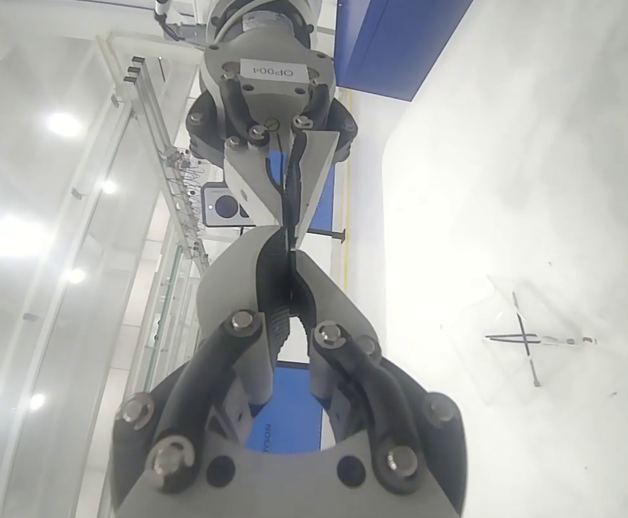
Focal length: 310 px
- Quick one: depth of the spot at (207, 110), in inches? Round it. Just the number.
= 6
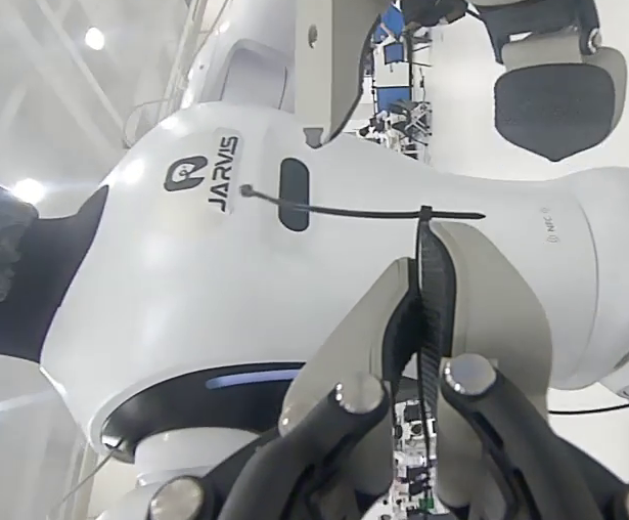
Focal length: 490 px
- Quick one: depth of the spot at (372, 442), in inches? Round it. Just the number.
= 3
